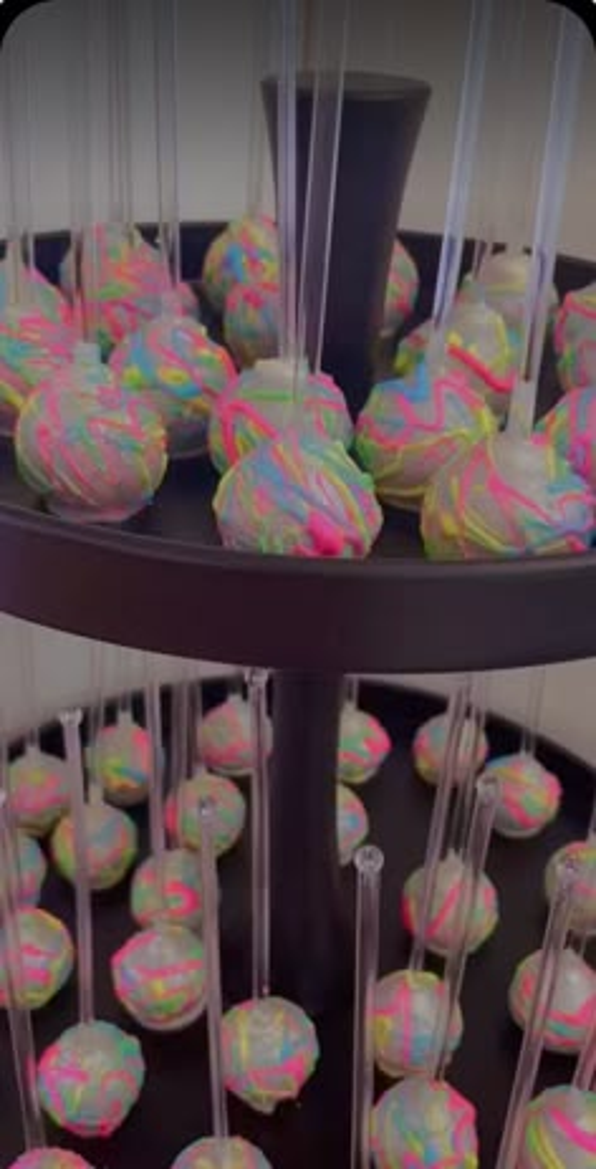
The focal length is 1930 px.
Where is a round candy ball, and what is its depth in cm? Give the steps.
Location: (299, 501)
Edges: (215, 493), (380, 508)
Size in the image = √((380 - 215)² + (508 - 493)²) = 166 px
Actual size ≈ 3.8 cm
Distance from the camera = focal length · actual size / size in the image = 1930 · 3.8 / 166 = 44.2 cm
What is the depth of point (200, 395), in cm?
52.3
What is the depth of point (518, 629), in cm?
41.4
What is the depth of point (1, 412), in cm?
52.1
